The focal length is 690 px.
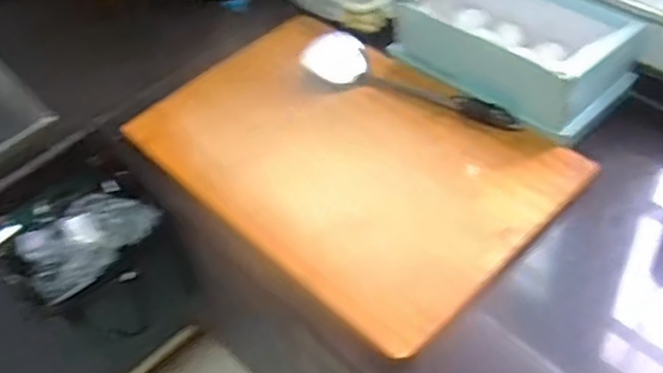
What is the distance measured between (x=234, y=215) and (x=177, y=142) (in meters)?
0.16

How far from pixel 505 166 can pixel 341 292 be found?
0.26 metres

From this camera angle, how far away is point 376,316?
76.0 centimetres

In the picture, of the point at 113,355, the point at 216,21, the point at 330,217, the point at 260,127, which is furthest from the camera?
the point at 113,355

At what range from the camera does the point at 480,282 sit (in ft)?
2.53

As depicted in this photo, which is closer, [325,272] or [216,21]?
[325,272]

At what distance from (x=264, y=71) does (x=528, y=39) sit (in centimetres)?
38.5

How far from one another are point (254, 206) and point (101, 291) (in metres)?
0.34

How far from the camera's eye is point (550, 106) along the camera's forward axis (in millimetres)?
864

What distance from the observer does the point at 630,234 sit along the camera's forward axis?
1.52 meters

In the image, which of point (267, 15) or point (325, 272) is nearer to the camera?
point (325, 272)

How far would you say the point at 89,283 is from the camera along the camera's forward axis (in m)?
1.01

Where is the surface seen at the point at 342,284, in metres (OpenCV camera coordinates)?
(0.012, 0.111, 0.784)

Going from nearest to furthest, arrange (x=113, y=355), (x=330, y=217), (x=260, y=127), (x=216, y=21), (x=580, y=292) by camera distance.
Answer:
(x=330, y=217) < (x=260, y=127) < (x=216, y=21) < (x=113, y=355) < (x=580, y=292)

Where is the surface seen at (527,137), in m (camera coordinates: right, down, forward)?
(0.244, -0.061, 0.858)

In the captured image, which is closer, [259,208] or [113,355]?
[259,208]

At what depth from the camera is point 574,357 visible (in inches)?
68.57

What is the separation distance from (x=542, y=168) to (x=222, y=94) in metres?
0.46

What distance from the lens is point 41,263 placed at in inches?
40.59

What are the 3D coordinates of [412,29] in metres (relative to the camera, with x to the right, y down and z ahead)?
(0.113, -0.218, 0.958)

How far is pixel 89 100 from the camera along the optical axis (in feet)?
3.52

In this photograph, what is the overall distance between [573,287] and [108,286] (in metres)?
1.11

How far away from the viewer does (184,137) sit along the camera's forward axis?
0.96 metres
